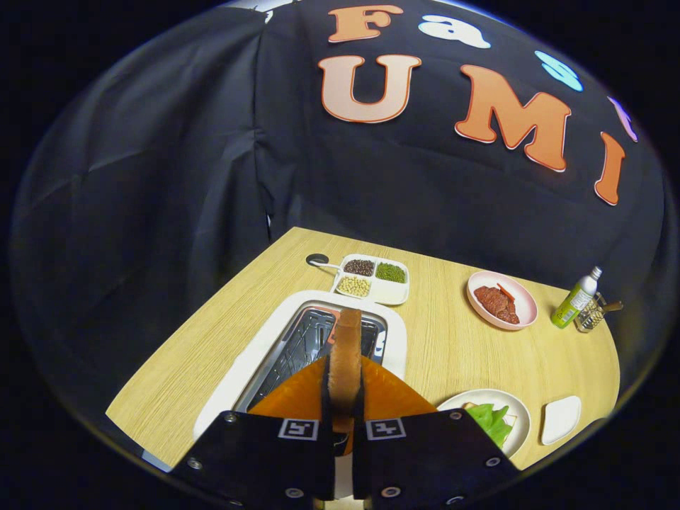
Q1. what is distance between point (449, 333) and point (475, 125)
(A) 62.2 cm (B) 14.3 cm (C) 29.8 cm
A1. A

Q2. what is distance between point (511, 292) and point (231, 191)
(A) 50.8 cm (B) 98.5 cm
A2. B

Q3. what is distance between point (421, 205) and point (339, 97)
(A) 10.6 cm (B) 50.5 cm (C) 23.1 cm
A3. B

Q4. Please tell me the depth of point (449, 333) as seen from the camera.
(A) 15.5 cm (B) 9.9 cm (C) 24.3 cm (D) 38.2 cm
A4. D

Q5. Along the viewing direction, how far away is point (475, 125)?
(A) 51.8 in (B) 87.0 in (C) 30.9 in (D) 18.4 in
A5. D

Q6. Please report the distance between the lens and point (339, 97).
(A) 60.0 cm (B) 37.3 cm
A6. A

